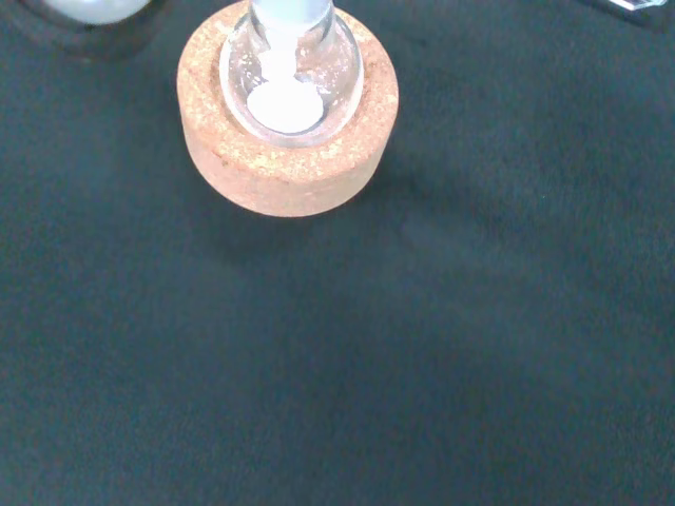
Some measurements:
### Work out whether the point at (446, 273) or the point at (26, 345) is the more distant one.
point at (446, 273)

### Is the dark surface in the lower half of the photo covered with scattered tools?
No, it is bare.

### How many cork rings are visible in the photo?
There is one cork ring visible.

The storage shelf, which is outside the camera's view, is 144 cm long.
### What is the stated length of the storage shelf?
144 cm

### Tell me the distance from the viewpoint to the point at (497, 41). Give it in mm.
290

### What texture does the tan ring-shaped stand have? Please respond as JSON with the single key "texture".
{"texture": "speckled and granular"}

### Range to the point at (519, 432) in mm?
226

